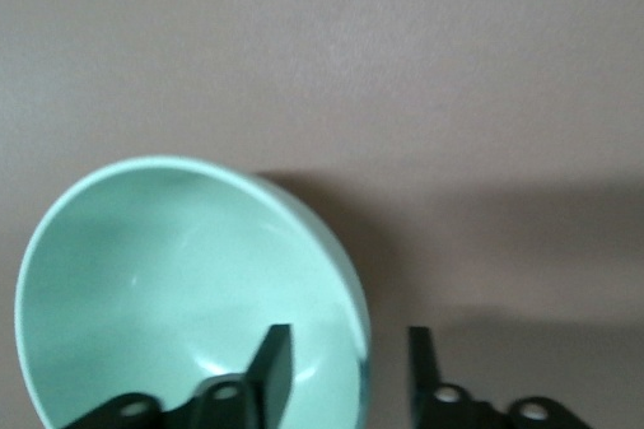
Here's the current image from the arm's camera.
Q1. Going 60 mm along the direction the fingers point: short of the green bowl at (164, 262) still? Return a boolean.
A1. False

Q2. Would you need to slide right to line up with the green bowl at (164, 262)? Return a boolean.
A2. False

